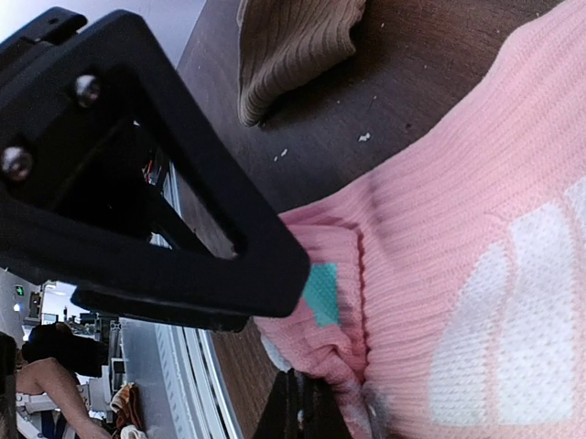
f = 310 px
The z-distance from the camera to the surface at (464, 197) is seven centimetres.
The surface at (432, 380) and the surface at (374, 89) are nine centimetres apart.
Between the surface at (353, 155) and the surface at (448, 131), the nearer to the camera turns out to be the surface at (448, 131).
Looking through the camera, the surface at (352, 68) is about eleven centimetres away.
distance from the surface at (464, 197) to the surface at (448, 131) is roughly two centimetres
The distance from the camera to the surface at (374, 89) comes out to ten centimetres.
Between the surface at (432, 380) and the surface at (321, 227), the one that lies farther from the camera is the surface at (321, 227).
